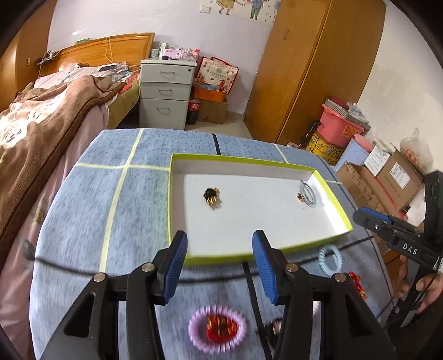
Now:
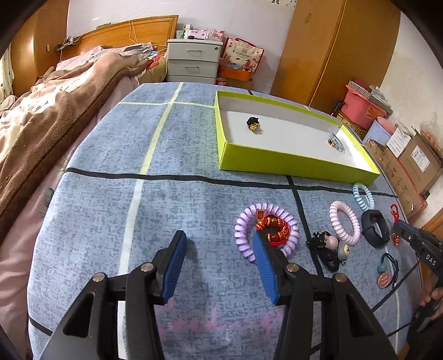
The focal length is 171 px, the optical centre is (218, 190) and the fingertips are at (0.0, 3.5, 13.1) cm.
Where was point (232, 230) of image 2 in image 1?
[185, 328]
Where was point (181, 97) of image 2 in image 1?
[137, 156]
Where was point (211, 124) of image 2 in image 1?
[165, 199]
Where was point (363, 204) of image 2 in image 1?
[328, 270]
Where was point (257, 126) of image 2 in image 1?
[215, 200]
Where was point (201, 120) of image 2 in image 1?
[155, 193]
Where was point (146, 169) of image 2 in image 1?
[104, 267]
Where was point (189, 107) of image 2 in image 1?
[144, 173]
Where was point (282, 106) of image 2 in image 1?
[248, 163]
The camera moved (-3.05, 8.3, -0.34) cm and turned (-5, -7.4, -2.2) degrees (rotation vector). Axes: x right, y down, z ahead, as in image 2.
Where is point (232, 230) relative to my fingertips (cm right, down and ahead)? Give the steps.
Match in image 1: (185, 328)
Lens distortion: too large to triangulate
Estimated depth ≈ 13.3 cm
Right of the camera = (x - centre x) * depth / focal length = (232 - 218) * 13.3 / 171 = 1.1 cm
Down from the camera = (y - centre y) * depth / focal length = (230 - 190) * 13.3 / 171 = 3.1 cm
From the fingertips = (right, down, depth) - fingertips = (1.1, 3.1, 13.3) - (0.0, 3.5, 13.1) = (1.1, -0.4, 0.2) cm
Is that point where the fingertips would close? yes
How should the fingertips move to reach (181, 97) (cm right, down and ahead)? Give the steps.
Match in image 1: (137, 156)
Lens distortion: too large to triangulate
Estimated depth ≈ 27.1 cm
Right of the camera ≈ -6.8 cm
Down from the camera ≈ -16.9 cm
From the fingertips = (right, down, depth) - fingertips = (-6.8, -16.9, 27.1) - (0.0, 3.5, 13.1) = (-6.8, -20.4, 14.0) cm
Is that point where the fingertips would close? no
